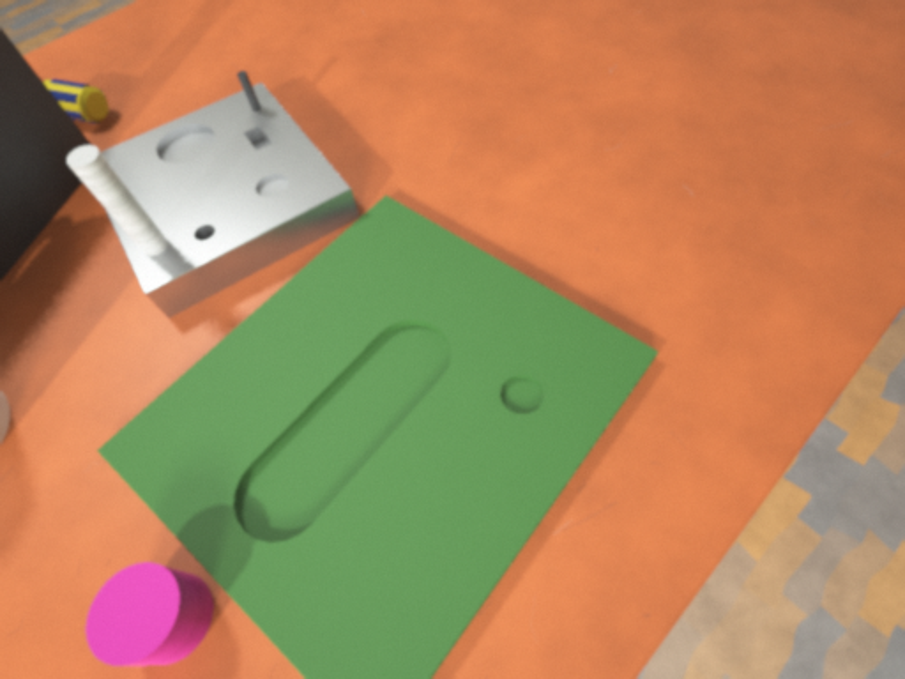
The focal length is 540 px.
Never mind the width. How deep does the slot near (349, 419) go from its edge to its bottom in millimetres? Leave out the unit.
5
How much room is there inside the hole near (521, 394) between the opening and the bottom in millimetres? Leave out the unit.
3
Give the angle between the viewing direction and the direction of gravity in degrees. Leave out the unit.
31
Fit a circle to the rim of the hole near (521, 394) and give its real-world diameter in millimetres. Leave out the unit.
22
